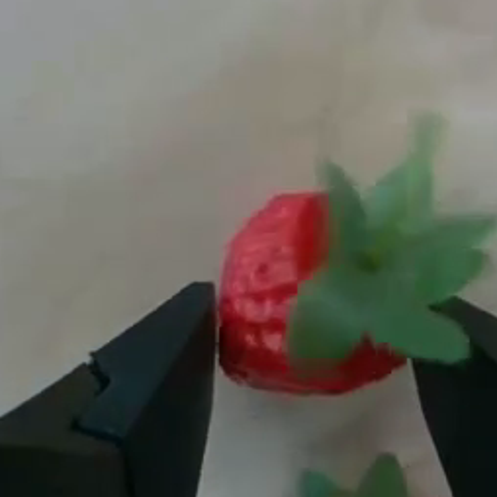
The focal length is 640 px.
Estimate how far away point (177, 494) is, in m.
0.078
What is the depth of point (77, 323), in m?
0.112
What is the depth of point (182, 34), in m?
0.103
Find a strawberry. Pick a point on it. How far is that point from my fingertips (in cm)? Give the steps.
Where the fingertips would meet: at (314, 310), depth ≈ 11.0 cm
Strawberry: at (343, 261), depth ≈ 9.1 cm
Forward = object depth - fingertip depth = 9.1 - 11.0 = -1.9 cm
Right of the fingertips ≈ 0.2 cm
Down from the fingertips ≈ -1.0 cm
Distance = √(forward² + right² + down²) = √((-1.9)² + 0.2² + (-1.0)²) = 2.2 cm
